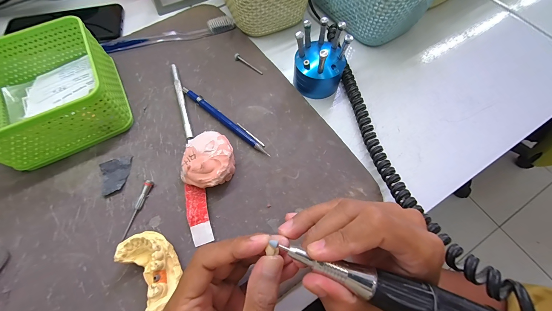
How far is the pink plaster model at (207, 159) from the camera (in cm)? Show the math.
Edges: (207, 131), (207, 187)
True span parallel to the image plane ≈ 5.8 cm
Apparent span = 187 − 131 = 56 px
Focal length ≈ 240 px
Distance = focal length × true span / apparent span = 240 × 5.8 / 56 = 24.9 cm
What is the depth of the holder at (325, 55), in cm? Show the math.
Edges: (323, 17), (323, 98)
True span parallel to the image plane ≈ 9.4 cm
Apparent span = 98 − 17 = 81 px
Distance = focal length × true span / apparent span = 240 × 9.4 / 81 = 27.9 cm
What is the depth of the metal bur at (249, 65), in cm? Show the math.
Edges: (235, 54), (261, 75)
True span parallel to the image plane ≈ 4.5 cm
Apparent span = √((261 − 235)² + (75 − 54)²) = 33 px
Distance = focal length × true span / apparent span = 240 × 4.5 / 33 = 32.7 cm
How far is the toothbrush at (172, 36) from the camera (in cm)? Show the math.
Edges: (104, 50), (234, 22)
True span parallel to the image plane ≈ 18.5 cm
Apparent span = √((234 − 104)² + (50 − 22)²) = 133 px
Distance = focal length × true span / apparent span = 240 × 18.5 / 133 = 33.4 cm
